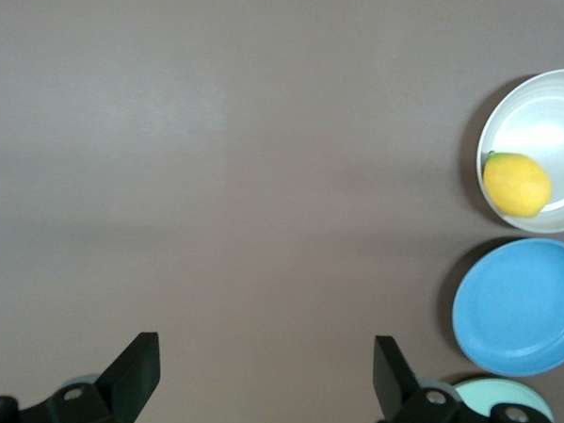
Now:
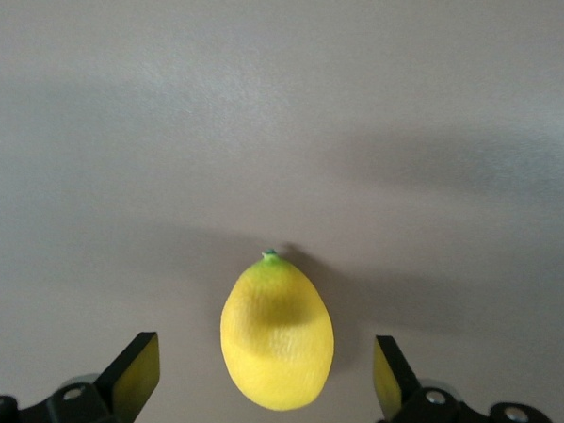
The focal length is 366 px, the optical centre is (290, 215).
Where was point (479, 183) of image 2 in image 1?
[274, 100]
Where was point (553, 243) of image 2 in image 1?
[311, 125]
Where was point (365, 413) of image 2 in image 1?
[244, 228]
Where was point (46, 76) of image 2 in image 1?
[53, 69]
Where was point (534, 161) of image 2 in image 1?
[295, 88]
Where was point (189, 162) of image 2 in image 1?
[136, 106]
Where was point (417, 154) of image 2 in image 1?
[245, 90]
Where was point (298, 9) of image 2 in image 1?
[181, 28]
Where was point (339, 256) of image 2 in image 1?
[217, 145]
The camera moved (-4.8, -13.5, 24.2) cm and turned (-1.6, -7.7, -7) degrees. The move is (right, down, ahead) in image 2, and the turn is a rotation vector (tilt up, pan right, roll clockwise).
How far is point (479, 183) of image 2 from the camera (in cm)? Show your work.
Match in image 1: (274, 100)
Lens distortion: small
Corrected for the turn = (274, 100) rotated by (1.6, 7.7, 7) degrees = (338, 90)
Parallax in x = 338 − 479 = -141 px
Pixels from centre = 338 − 290 = 48 px
Depth = (focal length × move right − pixels from centre × move ahead) ÷ parallax = (366 × (-4.8) − 48 × 24.2) ÷ (-141) = (-1756.8 − 1161.6) ÷ (-141) = -2918.4 ÷ (-141) = 20.7 cm
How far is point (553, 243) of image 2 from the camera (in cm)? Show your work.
Match in image 1: (311, 125)
Lens distortion: small
Corrected for the turn = (311, 125) rotated by (1.6, 7.7, 7) degrees = (373, 119)
Parallax in x = 373 − 553 = -180 px
Pixels from centre = 373 − 290 = 83 px
Depth = (focal length × move right − pixels from centre × move ahead) ÷ parallax = (366 × (-4.8) − 83 × 24.2) ÷ (-180) = (-1756.8 − 2008.6) ÷ (-180) = -3765.4 ÷ (-180) = 20.9 cm
